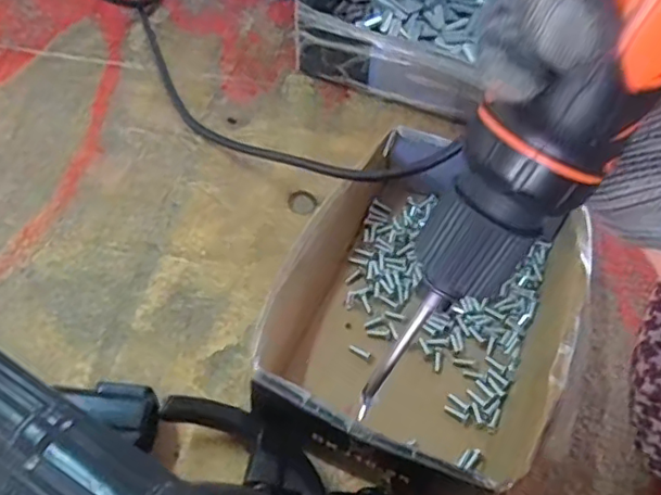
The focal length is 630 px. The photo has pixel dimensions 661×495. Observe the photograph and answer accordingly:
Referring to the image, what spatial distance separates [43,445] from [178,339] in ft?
0.489

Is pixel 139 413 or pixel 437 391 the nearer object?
pixel 139 413

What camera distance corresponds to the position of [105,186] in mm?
428

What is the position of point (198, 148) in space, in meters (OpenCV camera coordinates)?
(-0.095, -0.072, 0.452)

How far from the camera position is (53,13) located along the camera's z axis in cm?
54.5

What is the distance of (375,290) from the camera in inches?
14.85

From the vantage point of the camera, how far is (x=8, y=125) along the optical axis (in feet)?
1.492

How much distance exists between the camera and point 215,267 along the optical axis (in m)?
0.391

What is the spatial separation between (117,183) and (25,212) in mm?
61

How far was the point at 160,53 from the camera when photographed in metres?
0.518

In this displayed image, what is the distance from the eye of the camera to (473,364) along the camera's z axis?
1.152ft

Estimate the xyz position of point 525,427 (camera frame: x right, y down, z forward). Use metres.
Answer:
(0.093, 0.086, 0.299)

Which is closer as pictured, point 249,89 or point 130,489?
point 130,489

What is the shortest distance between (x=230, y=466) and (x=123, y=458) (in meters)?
0.108

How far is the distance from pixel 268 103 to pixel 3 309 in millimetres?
237

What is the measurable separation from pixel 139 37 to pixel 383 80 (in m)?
0.215

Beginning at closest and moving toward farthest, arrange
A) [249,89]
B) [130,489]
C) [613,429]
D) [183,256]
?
[130,489] < [613,429] < [183,256] < [249,89]

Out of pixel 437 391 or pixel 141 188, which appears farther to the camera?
pixel 141 188

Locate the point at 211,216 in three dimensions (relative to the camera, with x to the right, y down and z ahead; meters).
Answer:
(-0.079, -0.020, 0.415)

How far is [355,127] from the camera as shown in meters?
0.468

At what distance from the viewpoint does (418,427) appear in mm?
343

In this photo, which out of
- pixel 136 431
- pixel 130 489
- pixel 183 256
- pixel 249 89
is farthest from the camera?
pixel 249 89

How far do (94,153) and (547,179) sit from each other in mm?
363
